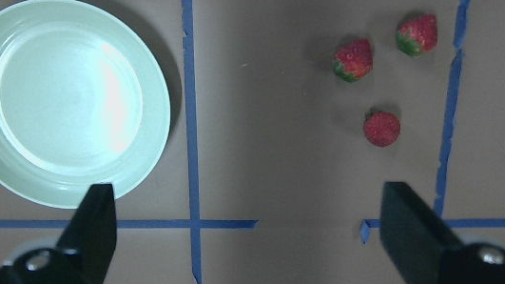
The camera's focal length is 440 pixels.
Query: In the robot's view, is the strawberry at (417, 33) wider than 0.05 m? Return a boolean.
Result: False
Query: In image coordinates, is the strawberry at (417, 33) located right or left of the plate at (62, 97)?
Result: Right.
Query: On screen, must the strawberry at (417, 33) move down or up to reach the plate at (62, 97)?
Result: Down.
